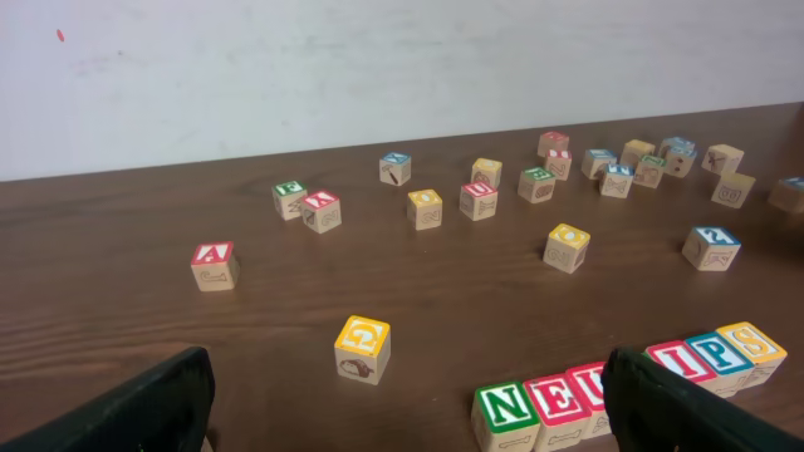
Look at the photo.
If the two objects were actually the same size, which would look smaller in the image, the green-faced cube @ <289, 192> or the block @ <364, 339>?
[1] the block [2] the green-faced cube
=> [2]
If the image is covered over from the bottom upward, is the block @ <364, 339> hidden before the green-faced cube @ <289, 192>?
[1] yes [2] no
=> [1]
